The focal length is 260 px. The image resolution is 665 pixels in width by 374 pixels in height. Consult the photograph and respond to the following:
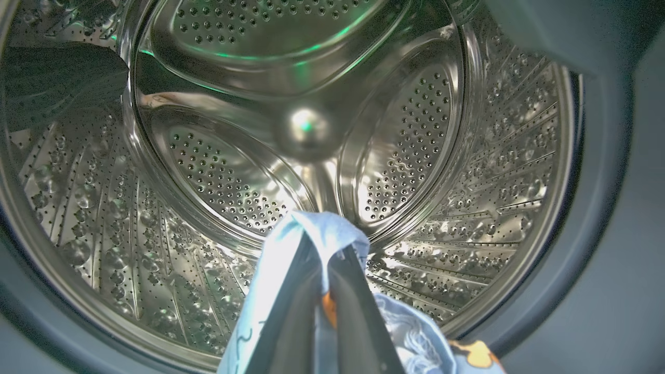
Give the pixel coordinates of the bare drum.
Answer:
(234, 171)

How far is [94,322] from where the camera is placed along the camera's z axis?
16.2cm

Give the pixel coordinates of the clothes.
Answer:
(282, 270)
